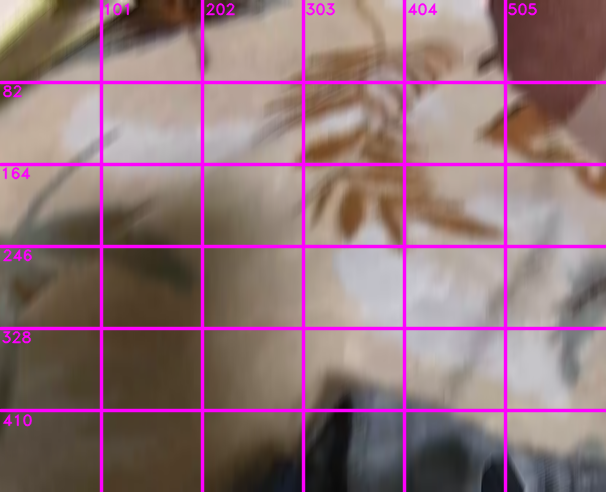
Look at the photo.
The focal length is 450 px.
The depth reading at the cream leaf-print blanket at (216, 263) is 0.137 meters.
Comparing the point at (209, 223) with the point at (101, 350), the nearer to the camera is the point at (101, 350).
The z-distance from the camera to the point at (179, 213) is 0.131 meters.
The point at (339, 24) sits 0.242 meters from the camera.
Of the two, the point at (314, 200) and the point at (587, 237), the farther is the point at (587, 237).
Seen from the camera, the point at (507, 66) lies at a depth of 0.304 meters.
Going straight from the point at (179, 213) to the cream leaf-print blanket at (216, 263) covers 0.019 meters.
